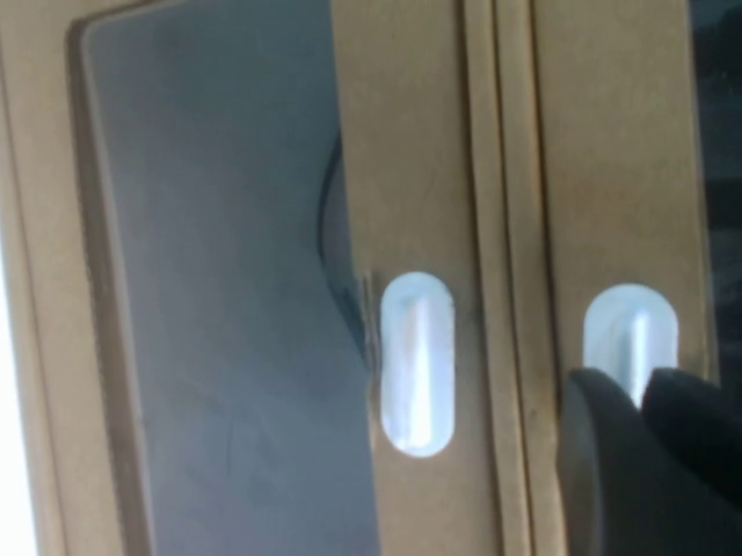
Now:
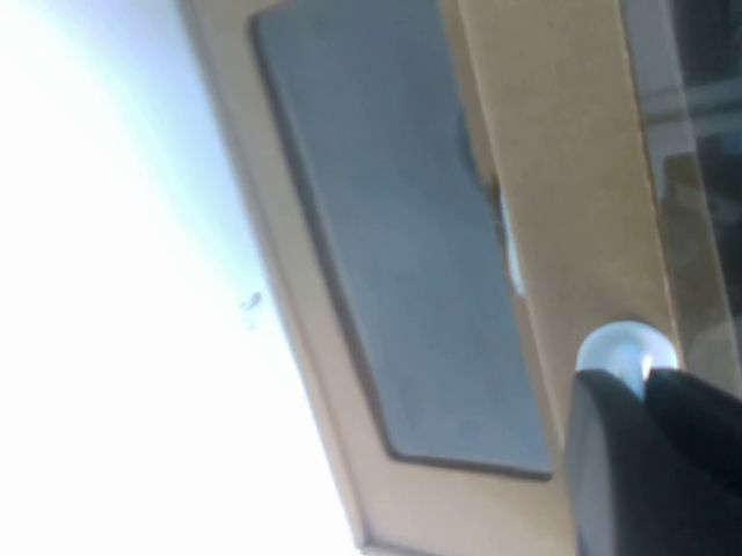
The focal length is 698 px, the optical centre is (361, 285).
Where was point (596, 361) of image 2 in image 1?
moved
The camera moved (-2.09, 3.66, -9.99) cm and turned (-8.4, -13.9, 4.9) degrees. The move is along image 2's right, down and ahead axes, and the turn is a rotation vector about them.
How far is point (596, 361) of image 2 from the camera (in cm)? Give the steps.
Match in image 1: it moved, so can't triangulate
Depth by eye ~ 12.1 cm
